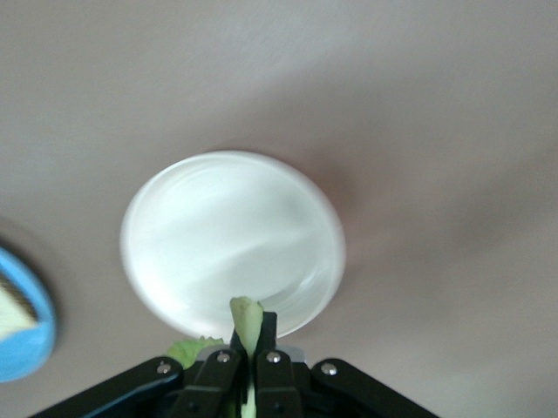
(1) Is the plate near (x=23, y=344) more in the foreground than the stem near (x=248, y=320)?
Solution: No
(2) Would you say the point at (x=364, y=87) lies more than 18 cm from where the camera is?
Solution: Yes
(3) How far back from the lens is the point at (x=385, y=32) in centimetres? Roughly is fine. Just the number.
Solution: 26
